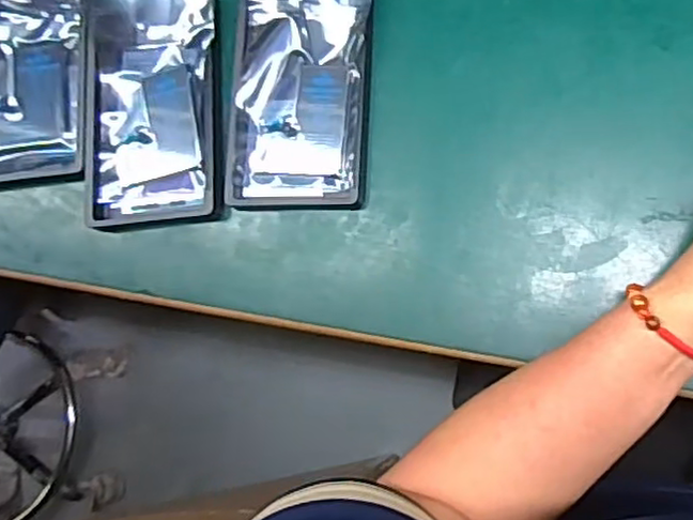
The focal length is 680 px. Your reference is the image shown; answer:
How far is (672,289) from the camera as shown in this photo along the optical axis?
0.342 meters

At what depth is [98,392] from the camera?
130.3 cm

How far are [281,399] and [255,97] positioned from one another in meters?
0.782

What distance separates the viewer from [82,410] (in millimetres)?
1299

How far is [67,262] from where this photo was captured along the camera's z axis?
1.730 feet

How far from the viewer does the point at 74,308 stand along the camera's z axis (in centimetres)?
139.7

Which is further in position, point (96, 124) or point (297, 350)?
point (297, 350)

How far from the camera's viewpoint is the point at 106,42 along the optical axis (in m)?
0.527

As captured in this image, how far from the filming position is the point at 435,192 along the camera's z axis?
453 mm

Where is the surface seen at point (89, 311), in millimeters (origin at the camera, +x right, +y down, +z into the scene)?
(-445, 85, 1394)

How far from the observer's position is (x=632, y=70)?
41.0 cm

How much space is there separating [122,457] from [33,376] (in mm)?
230

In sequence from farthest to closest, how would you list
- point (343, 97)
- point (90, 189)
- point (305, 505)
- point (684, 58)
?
1. point (90, 189)
2. point (343, 97)
3. point (684, 58)
4. point (305, 505)

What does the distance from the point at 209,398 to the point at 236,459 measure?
0.116 meters

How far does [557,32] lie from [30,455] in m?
1.129

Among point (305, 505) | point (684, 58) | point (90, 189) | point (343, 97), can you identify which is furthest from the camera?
point (90, 189)

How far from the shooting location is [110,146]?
1.714ft

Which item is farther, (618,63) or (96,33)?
(96,33)

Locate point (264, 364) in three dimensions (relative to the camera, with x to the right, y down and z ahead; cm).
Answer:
(-12.3, 16.8, 122.3)

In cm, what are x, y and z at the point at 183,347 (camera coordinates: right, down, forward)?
(-26.1, 14.2, 128.2)

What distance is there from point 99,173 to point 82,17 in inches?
4.69

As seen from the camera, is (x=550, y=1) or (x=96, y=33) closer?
(x=550, y=1)

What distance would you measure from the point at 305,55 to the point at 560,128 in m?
0.186
